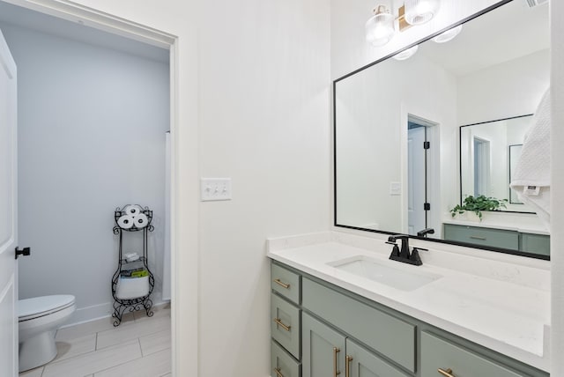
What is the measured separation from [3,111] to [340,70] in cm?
184

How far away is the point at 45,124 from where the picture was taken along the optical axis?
2227 millimetres

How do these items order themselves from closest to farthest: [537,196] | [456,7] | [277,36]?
[537,196], [456,7], [277,36]

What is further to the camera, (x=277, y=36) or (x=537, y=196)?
(x=277, y=36)

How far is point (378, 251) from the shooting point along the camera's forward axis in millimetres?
1536

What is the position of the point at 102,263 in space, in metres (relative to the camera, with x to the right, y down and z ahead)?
(-1.69, 0.71, 2.47)

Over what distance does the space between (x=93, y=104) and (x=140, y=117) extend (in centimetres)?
39

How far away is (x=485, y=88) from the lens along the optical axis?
1170 mm

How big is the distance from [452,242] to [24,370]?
9.01 ft

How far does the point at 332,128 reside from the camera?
1.86 metres

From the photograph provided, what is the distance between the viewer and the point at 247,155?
59.0 inches

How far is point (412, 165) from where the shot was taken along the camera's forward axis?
1445 millimetres

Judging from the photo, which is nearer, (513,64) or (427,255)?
(513,64)

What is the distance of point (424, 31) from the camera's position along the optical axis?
135 cm

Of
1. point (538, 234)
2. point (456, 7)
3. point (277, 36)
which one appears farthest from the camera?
point (277, 36)

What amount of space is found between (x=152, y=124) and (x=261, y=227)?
1.88 meters

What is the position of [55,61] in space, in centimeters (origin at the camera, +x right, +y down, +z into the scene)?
(-197, -111, 228)

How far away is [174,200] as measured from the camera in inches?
51.1

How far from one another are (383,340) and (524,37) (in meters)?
1.30

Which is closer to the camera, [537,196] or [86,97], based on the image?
[537,196]

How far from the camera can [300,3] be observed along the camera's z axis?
1.72 m

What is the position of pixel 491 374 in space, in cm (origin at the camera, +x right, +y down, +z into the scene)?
(55, 49, 68)

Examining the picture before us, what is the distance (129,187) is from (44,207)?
2.14 ft
